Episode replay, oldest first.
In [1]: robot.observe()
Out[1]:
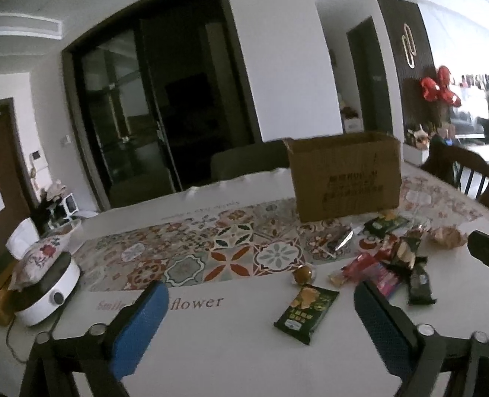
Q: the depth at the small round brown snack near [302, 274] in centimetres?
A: 30.9 cm
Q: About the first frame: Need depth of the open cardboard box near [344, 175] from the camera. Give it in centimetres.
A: 40.6 cm
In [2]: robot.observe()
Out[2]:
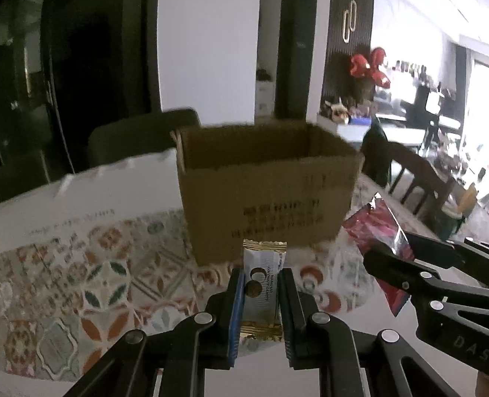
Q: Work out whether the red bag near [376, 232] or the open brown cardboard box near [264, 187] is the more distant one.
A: the open brown cardboard box
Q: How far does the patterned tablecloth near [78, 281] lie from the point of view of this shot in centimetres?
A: 27.2 cm
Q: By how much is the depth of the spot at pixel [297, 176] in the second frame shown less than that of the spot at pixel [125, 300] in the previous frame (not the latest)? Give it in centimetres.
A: 10.2 cm
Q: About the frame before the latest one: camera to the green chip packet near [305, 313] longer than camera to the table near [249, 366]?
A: yes
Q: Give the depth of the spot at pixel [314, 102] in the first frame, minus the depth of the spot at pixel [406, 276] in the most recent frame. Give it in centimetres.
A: 135.1 cm
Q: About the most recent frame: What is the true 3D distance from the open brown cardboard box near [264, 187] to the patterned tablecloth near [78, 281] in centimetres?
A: 31.6 cm
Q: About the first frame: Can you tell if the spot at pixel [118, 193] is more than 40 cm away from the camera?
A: yes
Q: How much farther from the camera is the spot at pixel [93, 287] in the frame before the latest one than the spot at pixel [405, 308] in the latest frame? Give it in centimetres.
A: 17.9 cm
